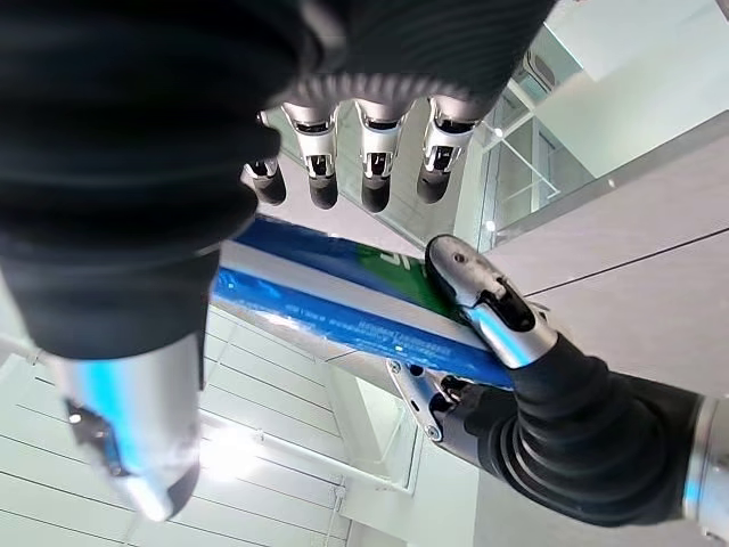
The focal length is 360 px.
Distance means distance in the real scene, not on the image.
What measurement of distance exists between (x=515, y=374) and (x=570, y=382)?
0.056ft

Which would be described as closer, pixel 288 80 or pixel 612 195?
pixel 288 80

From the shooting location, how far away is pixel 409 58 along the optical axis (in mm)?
62

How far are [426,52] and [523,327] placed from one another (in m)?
0.100

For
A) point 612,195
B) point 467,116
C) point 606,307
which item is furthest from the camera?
point 606,307

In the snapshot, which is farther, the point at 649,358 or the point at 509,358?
the point at 649,358

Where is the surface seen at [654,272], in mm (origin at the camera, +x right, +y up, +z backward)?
(578, 33, -678)

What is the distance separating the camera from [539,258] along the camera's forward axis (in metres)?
0.737

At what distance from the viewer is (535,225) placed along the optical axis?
685 millimetres

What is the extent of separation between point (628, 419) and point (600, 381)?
17 millimetres

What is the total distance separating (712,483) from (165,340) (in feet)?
0.592

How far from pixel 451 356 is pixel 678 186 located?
0.637m

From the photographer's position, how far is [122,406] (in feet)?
0.205

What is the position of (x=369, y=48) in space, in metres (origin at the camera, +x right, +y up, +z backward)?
(0.004, 0.041, -0.061)

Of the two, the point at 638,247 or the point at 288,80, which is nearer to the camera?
the point at 288,80

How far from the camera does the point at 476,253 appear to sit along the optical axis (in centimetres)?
14.3

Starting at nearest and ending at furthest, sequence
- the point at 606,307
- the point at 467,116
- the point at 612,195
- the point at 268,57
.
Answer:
the point at 268,57 → the point at 467,116 → the point at 612,195 → the point at 606,307

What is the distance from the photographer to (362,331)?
0.137 metres

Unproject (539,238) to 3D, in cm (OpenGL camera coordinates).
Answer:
(37.2, 10.0, -69.9)

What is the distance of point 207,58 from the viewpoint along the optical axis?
0.047 metres

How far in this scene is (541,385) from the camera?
0.421 feet

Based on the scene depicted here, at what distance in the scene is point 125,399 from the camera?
0.203 ft

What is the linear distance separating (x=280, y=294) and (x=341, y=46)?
0.282ft
